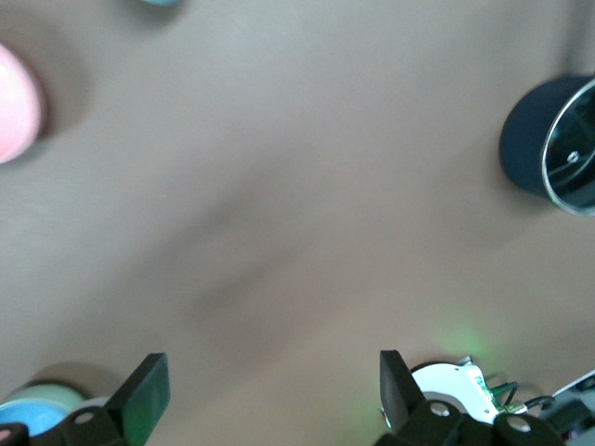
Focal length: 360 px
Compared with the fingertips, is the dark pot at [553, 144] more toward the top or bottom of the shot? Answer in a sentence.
The dark pot at [553, 144] is closer to the top edge than the fingertips.
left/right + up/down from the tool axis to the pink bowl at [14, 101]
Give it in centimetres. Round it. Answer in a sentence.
Lining the jaws up with the pink bowl at [14, 101] requires a translation of 29 cm left and 17 cm up.
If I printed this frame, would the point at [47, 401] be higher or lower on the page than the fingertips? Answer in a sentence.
The point at [47, 401] is lower in the frame.
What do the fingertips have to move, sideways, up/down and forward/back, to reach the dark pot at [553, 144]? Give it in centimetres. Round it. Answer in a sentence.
To bring the fingertips to the dark pot at [553, 144], the gripper must move 31 cm right, 12 cm up and 26 cm forward.
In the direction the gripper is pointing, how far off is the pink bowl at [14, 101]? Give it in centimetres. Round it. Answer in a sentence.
The forward offset of the pink bowl at [14, 101] from the gripper's fingertips along the tool axis is 24 cm.
